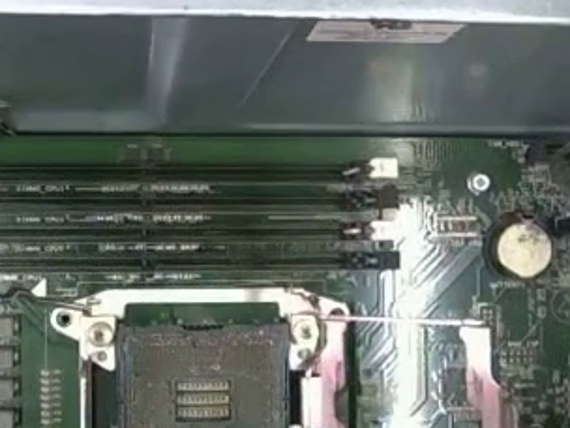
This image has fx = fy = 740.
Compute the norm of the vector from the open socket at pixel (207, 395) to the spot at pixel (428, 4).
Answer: Just about 6.7 inches.
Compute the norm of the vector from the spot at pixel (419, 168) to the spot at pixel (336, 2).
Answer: Just about 6.5 inches.
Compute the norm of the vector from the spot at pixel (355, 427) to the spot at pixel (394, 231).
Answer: Just about 2.8 inches.
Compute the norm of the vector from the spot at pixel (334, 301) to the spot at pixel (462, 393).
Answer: Just about 2.2 inches.
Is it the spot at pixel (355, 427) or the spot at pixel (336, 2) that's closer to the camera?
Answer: Pretty sure it's the spot at pixel (336, 2).
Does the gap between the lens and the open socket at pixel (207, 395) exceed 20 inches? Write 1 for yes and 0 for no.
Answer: 0
